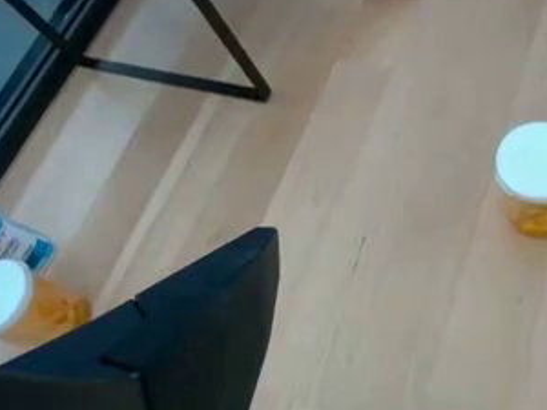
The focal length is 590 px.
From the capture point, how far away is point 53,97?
0.55m

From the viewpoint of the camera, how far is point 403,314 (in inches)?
13.81

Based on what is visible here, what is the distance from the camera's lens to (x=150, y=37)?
537 mm

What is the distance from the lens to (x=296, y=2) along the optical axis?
1.609ft

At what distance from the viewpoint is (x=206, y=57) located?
501 mm

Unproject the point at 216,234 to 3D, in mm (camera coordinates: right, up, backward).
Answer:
(-38, -19, -425)

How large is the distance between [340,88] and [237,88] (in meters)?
0.08

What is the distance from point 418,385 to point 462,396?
0.99 inches

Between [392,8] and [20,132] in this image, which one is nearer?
[392,8]

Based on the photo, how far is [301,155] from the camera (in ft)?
1.39

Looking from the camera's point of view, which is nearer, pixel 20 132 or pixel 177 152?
pixel 177 152

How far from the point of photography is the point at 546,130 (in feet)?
0.95

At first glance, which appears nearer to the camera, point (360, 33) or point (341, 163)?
point (341, 163)

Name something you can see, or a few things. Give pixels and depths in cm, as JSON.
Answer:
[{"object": "wooden table", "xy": [374, 121], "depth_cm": 41.4}, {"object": "orange bottle", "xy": [13, 303], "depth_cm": 37.9}]

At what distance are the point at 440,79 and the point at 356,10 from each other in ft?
0.34

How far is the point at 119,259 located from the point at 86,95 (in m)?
0.17

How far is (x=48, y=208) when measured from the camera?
49.4 cm

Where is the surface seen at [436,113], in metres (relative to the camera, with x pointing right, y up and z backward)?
(0.113, 0.063, -0.396)
